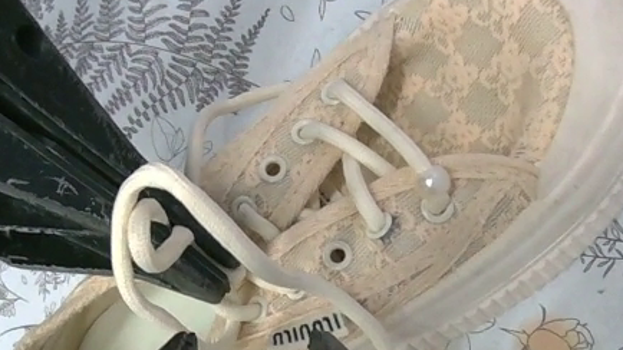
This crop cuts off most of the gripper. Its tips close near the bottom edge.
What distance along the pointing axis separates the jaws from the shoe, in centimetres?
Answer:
8
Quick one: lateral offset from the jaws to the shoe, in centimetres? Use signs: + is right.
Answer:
7
